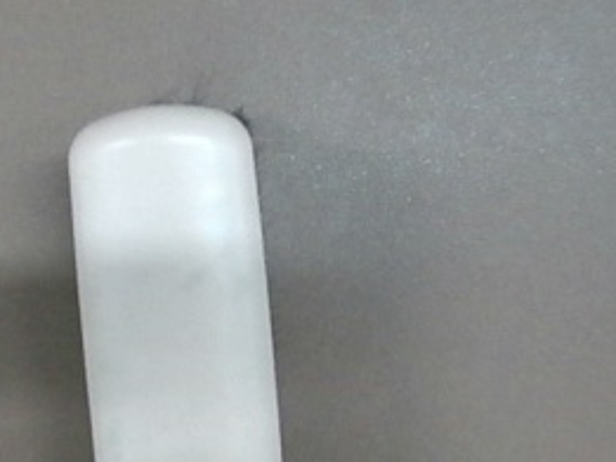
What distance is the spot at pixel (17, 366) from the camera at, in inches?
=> Depth: 8.8 inches.
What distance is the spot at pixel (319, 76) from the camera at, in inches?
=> Depth: 9.0 inches.
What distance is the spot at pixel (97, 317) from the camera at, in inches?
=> Depth: 7.2 inches.
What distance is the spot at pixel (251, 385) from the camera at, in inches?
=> Depth: 7.3 inches.
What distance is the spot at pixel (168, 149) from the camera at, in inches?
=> Depth: 7.1 inches.
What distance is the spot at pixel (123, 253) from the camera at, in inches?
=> Depth: 7.1 inches.
